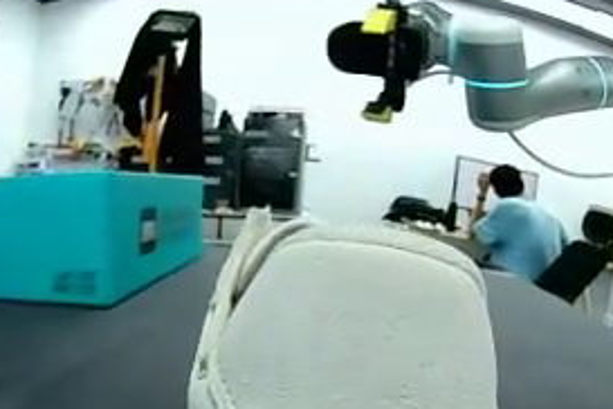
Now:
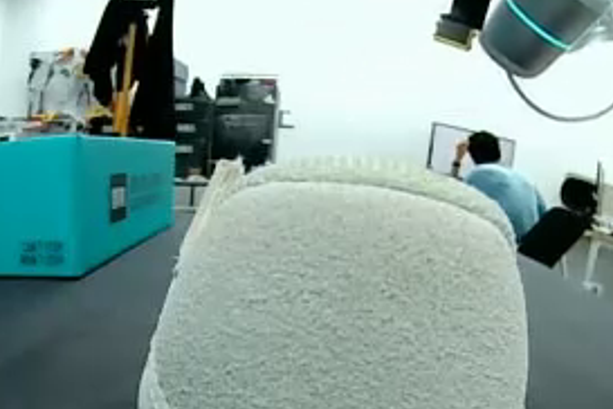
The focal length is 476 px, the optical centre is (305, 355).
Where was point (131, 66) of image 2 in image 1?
[160, 97]
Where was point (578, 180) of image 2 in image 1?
[599, 213]
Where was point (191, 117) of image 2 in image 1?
[220, 150]
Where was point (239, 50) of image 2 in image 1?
[265, 81]
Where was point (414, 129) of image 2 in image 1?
[438, 162]
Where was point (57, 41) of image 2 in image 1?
[87, 70]
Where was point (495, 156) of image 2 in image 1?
[518, 189]
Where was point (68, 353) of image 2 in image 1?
[100, 377]
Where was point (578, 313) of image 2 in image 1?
[587, 345]
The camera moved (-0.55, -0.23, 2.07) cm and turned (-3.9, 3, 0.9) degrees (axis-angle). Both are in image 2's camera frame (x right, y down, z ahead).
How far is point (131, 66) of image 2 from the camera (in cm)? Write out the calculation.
Same point in image 1: (160, 97)
Lens distortion: too large to triangulate
Depth by eye ≈ 203.7 cm
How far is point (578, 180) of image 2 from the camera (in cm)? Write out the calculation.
Same point in image 1: (599, 213)
Lens distortion: too large to triangulate
Depth by eye ≈ 174.9 cm
